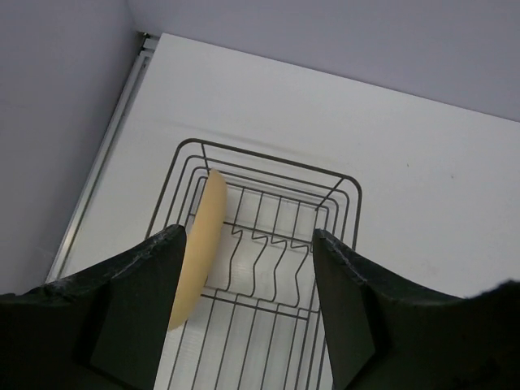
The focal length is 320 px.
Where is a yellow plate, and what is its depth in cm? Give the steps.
Location: (199, 248)
Opposite edges: (182, 323), (219, 173)
Size in the image = sqrt((219 - 182)^2 + (323 - 173)^2) = 154 px
Real size: about 16.3 cm
Depth = focal length * real size / size in the image = 320 * 16.3 / 154 = 33.9 cm
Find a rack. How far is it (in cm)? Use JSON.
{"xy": [276, 243], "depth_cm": 49.7}
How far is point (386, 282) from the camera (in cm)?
8.3
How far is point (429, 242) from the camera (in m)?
0.519
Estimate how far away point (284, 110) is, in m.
0.565
